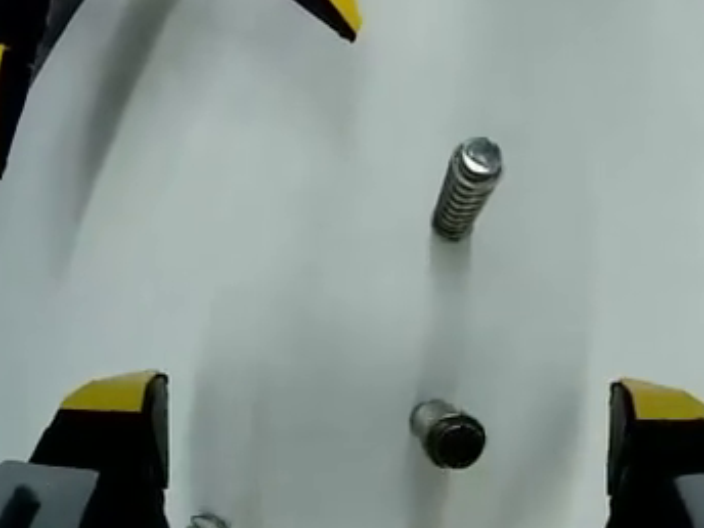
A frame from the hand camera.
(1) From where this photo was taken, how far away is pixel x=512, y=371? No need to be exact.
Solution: 15 centimetres
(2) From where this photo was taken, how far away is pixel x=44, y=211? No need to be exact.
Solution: 18 centimetres
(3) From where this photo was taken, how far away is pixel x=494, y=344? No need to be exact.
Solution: 16 centimetres
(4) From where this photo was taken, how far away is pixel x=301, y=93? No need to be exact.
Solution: 19 centimetres
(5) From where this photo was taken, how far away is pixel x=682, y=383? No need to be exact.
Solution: 14 centimetres
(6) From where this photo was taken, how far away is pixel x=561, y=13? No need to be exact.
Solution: 19 centimetres
